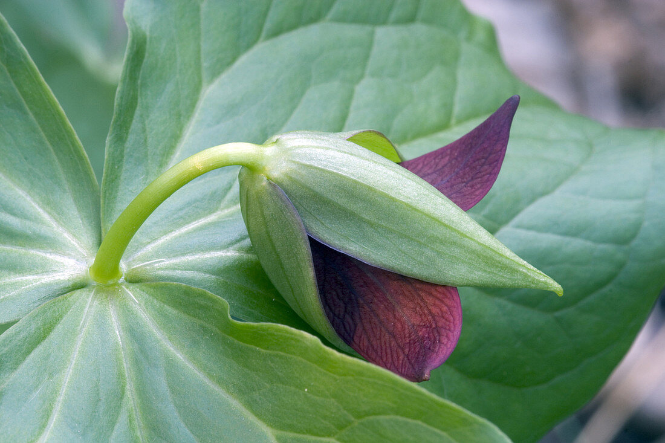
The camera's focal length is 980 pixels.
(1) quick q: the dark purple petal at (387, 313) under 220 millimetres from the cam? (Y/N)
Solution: Y
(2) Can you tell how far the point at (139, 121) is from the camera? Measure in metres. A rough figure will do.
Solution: 0.13 metres
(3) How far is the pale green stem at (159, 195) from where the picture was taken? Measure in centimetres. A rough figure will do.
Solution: 11 centimetres
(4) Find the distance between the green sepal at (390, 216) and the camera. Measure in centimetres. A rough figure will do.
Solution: 10 centimetres
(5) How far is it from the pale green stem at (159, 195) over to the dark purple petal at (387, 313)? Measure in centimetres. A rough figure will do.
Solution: 3 centimetres
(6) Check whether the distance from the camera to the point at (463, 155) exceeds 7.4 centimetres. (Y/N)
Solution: Y
